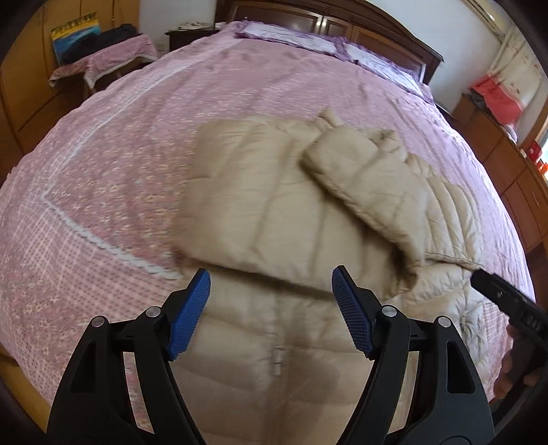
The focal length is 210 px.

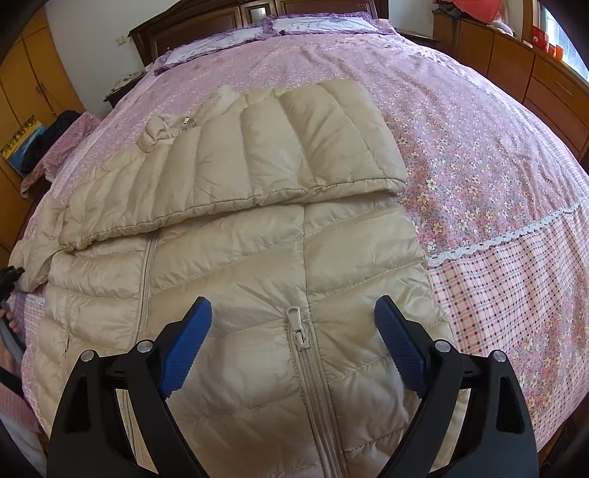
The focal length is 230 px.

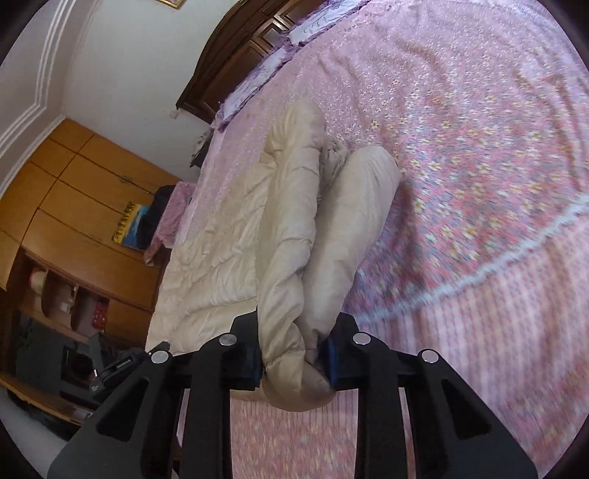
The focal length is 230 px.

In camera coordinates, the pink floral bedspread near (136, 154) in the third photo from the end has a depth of 24 centimeters.
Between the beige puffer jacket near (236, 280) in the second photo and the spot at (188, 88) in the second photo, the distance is 64 centimeters.
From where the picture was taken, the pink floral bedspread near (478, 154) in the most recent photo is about 14 centimeters away.
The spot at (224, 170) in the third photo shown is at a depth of 81 centimeters.
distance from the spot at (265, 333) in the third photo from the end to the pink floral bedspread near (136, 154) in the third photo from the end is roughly 27 centimeters
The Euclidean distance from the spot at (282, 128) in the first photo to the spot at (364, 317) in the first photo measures 25 centimeters.
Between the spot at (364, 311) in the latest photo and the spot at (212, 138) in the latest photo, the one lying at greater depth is the spot at (212, 138) in the latest photo.
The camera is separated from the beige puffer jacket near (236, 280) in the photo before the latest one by 13 centimeters.
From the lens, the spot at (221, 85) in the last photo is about 148 centimeters away.
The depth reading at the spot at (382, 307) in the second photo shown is 10 centimeters.
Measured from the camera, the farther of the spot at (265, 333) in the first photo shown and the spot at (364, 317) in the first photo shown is the spot at (265, 333) in the first photo shown.
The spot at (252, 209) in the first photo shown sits 16 centimeters from the camera.
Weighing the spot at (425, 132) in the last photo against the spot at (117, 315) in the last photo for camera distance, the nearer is the spot at (425, 132) in the last photo.
